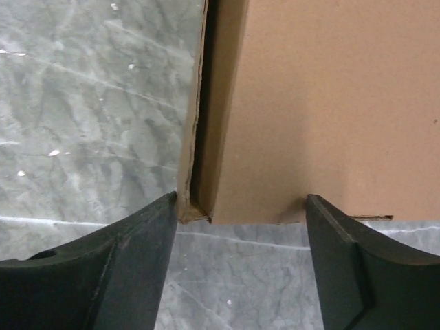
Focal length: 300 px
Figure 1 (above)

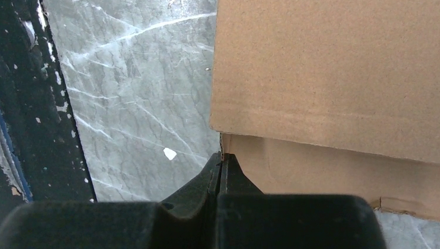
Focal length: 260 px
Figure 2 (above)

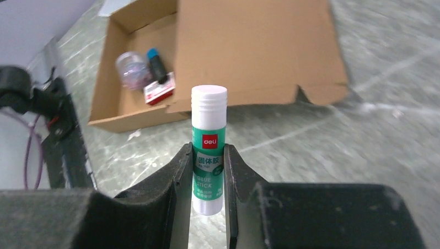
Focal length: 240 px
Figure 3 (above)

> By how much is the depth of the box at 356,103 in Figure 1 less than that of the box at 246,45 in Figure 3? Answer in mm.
210 millimeters
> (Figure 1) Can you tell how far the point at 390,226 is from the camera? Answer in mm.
Approx. 274 millimeters
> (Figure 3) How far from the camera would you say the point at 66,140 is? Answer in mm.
Approx. 549 millimeters
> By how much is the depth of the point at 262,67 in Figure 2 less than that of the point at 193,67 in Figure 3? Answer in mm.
271 millimeters
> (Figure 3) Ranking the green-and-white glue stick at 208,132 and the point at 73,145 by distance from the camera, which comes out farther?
The point at 73,145
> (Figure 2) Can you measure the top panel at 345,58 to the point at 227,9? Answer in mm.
Approx. 47 millimeters
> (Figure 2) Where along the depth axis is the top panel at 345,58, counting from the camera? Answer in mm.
Approx. 91 millimeters
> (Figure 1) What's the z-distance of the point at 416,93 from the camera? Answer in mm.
Approx. 157 millimeters
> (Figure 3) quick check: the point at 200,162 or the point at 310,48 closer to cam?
The point at 200,162
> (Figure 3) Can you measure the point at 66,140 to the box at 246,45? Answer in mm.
Approx. 466 millimeters
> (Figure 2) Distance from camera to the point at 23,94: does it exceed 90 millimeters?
Yes
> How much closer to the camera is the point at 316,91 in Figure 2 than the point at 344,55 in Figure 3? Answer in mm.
230 millimeters
